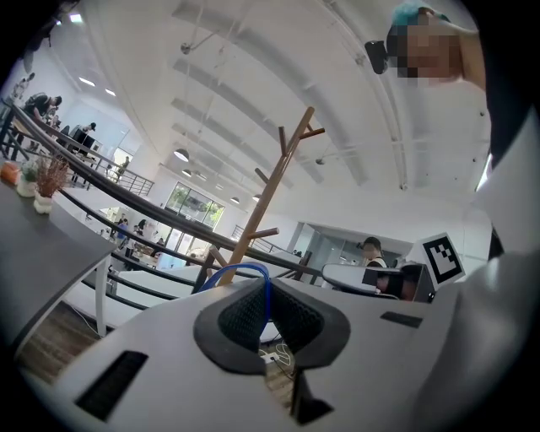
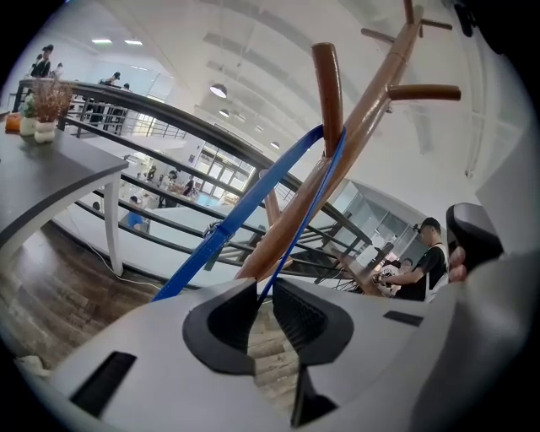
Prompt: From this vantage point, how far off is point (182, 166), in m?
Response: 0.54

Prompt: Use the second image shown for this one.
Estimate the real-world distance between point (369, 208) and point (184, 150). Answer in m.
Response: 8.75

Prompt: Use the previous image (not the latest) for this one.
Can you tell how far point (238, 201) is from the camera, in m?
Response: 6.87

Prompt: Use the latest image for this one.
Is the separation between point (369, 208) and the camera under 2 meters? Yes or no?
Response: no

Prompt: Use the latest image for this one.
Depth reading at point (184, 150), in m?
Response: 5.22

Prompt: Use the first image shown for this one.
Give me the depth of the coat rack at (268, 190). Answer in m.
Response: 0.37

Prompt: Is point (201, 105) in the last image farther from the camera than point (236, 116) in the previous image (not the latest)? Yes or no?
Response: yes

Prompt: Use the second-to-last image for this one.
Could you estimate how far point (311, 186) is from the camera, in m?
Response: 4.75

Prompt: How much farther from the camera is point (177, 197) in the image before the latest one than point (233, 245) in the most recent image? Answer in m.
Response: 4.77

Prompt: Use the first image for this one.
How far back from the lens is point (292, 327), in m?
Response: 0.07

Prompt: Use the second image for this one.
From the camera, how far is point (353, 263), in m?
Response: 1.10

